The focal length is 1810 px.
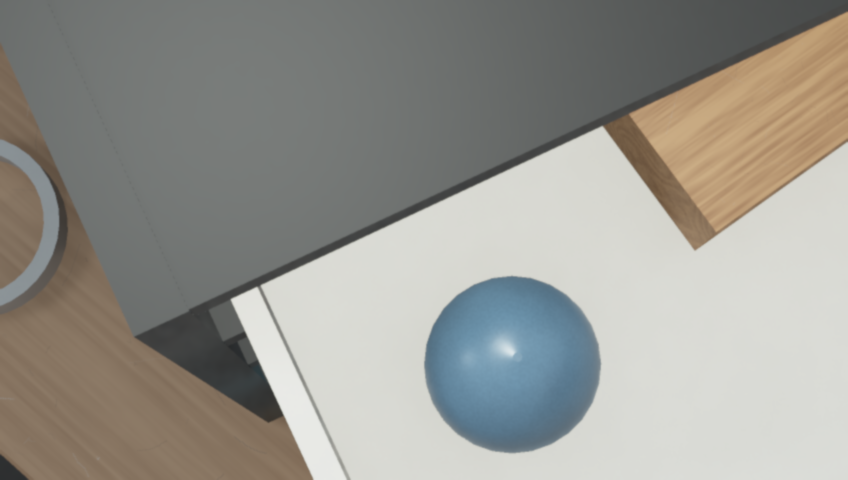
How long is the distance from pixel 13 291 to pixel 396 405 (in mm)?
409

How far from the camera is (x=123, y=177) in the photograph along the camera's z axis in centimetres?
47.5

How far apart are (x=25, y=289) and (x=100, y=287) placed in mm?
42

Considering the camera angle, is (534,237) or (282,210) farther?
(534,237)

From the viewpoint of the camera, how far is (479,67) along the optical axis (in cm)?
48.1

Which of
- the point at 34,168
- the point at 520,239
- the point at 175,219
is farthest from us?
the point at 34,168

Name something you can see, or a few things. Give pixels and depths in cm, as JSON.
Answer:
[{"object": "ball", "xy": [512, 364], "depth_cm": 50.4}]

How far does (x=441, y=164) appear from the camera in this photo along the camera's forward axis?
0.477 metres

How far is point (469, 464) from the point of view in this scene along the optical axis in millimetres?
551

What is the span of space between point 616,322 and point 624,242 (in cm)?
2.5

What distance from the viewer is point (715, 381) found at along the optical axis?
1.822ft

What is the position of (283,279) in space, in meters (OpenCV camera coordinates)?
(-0.043, 0.012, 0.559)

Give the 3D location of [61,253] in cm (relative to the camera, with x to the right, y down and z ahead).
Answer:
(-18.7, 0.7, 93.2)

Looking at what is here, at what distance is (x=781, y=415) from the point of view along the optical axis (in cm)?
55.4

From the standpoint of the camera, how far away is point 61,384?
0.928 meters

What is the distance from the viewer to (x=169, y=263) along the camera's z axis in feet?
1.550

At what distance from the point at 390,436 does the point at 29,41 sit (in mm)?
164

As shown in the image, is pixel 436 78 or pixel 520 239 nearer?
pixel 436 78
